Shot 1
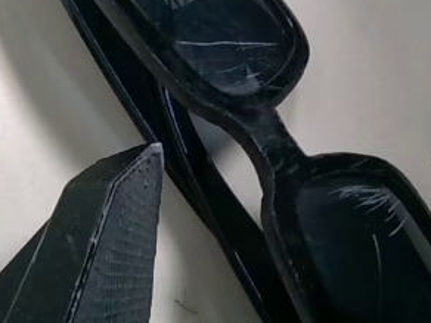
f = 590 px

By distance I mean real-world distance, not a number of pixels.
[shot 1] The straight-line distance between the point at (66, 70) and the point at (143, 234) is four centimetres.
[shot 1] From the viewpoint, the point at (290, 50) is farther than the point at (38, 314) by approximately six centimetres.
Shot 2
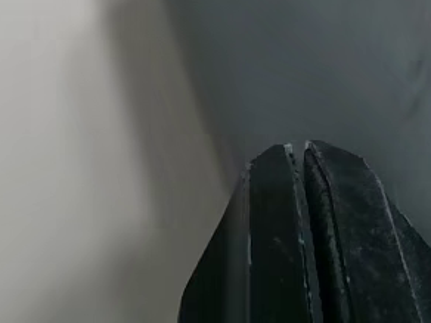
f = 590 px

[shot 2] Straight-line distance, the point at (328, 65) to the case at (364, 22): one centimetre.
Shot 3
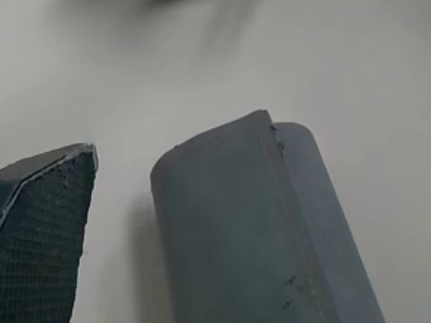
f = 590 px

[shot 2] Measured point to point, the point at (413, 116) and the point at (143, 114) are six centimetres apart.
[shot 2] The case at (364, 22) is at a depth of eleven centimetres.
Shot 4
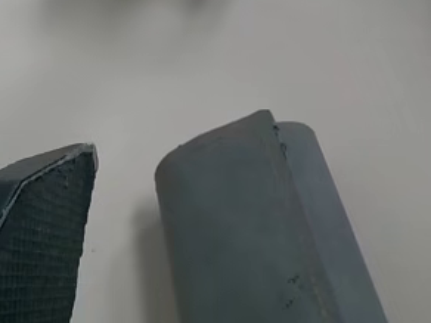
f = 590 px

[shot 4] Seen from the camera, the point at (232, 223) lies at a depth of nineteen centimetres.
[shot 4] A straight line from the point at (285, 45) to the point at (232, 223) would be twelve centimetres long.
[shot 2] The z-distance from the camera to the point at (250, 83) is eleven centimetres.
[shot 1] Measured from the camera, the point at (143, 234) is ten centimetres away.
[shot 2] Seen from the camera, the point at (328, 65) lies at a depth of eleven centimetres.
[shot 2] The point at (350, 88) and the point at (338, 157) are three centimetres apart.
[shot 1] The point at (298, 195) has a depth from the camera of eleven centimetres.
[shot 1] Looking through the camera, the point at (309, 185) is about eleven centimetres away.
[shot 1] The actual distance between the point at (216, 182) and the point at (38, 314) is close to six centimetres.
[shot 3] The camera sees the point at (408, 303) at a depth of nineteen centimetres.
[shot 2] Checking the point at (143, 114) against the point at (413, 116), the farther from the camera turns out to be the point at (143, 114).
